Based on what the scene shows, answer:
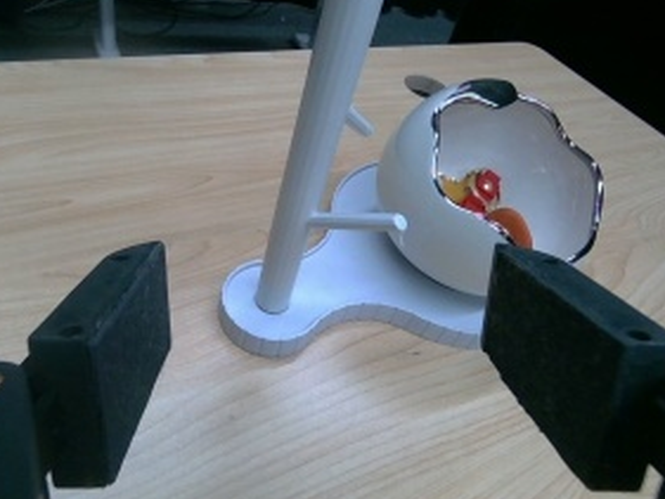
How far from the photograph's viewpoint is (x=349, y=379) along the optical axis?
11.28 inches

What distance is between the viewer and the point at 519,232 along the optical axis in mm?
330

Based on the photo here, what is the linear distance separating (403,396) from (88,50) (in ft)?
5.448

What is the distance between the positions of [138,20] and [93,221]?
1753 millimetres

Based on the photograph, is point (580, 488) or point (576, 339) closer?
point (576, 339)

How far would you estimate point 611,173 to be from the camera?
20.61 inches

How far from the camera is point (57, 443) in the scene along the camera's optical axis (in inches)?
2.60

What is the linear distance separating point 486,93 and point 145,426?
0.253 metres

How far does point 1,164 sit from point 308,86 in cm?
24.7

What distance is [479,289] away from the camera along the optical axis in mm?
303

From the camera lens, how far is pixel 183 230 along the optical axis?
326 mm

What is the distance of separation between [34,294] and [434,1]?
8.905 feet

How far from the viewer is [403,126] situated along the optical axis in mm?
305

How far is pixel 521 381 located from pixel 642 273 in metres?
0.390

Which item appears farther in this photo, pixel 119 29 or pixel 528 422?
pixel 119 29

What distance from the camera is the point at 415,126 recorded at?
0.294m

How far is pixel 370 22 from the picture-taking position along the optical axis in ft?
0.597

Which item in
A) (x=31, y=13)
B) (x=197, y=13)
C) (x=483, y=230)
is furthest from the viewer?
(x=197, y=13)

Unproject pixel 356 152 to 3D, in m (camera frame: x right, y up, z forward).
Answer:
(0.019, 0.082, 0.437)

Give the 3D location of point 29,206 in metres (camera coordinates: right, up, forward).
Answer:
(-0.191, 0.027, 0.304)

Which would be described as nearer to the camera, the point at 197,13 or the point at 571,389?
the point at 571,389

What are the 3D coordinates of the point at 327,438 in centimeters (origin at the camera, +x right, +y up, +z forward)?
(-0.3, -9.6, 26.0)

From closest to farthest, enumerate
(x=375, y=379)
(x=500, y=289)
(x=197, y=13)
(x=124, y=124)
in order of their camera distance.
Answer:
(x=500, y=289), (x=375, y=379), (x=124, y=124), (x=197, y=13)
